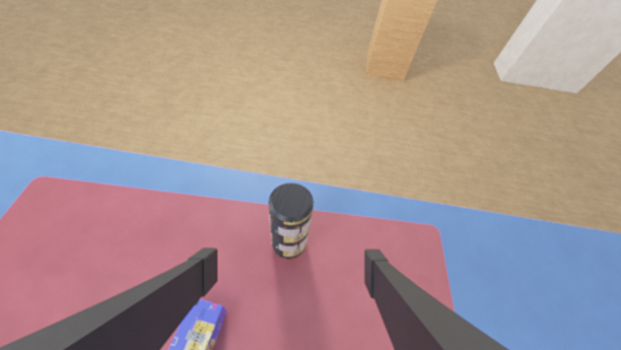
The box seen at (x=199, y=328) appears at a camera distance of 0.3 meters.
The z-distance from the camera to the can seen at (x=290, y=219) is 0.3 meters.
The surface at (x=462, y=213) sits 0.5 meters from the camera.
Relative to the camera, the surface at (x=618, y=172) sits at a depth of 1.9 meters.
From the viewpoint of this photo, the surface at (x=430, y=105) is 2.1 meters away.
